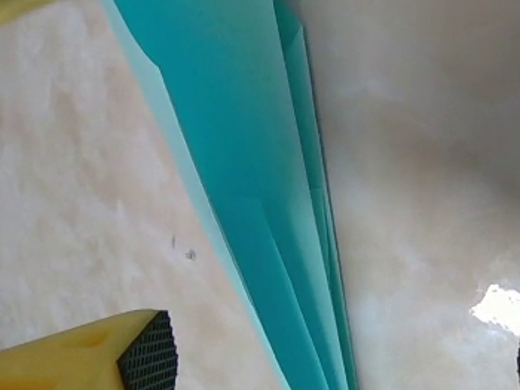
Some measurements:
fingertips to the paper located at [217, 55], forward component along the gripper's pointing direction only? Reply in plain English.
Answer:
In the pointing direction, the distance still to close between the jaws and the paper located at [217, 55] is 2.8 in.
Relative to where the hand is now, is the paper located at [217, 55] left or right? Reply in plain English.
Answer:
To bring the tool in line with the paper located at [217, 55], nudge it left.
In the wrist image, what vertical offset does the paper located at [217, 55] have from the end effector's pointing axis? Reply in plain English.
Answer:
The up/down move of the end effector in its own frame that lines it up with the paper located at [217, 55] is 0.9 in up.
